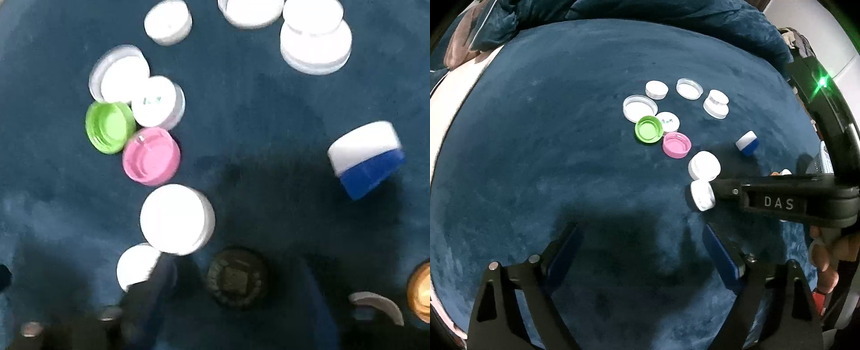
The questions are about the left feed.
Along the camera's viewing axis, the pink plastic cap seen at (150, 155) is 136 mm out.
From the lens, the dark ribbed round cap seen at (236, 284) is about 111 mm away.
The green plastic cap seen at (109, 127) lies at roughly 145 mm from the camera.
From the viewpoint of this photo, the blue-and-white cap seen at (367, 158) is 92 mm away.
The image puts pixel (185, 113) at a depth of 141 mm.
Pixel (419, 98) sits 108 mm from the camera.
